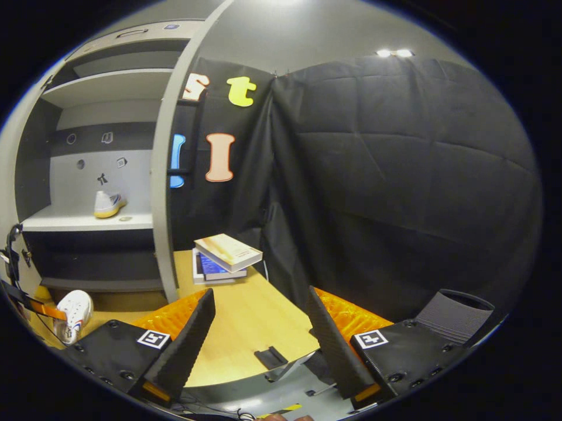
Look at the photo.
Operator: Depth reading at the spot at pixel x=299, y=160 in cm?
Robot: 91.9 cm
Operator: Can you tell if the spot at pixel x=280, y=201 is closer to the camera than the spot at pixel x=321, y=251? Yes or no?
Robot: no
Operator: Find the depth of the spot at pixel x=133, y=140. Use cm.
Robot: 45.7 cm
Operator: please estimate depth for the spot at pixel x=397, y=273
Use cm.
Robot: 61.3 cm
Operator: Q: distance between the spot at pixel x=168, y=141 and the spot at pixel x=386, y=314 in cm?
Robot: 97.5 cm
Operator: Okay, the spot at pixel x=168, y=141 versus the spot at pixel x=386, y=314: which one's closer to the camera?
Robot: the spot at pixel x=168, y=141
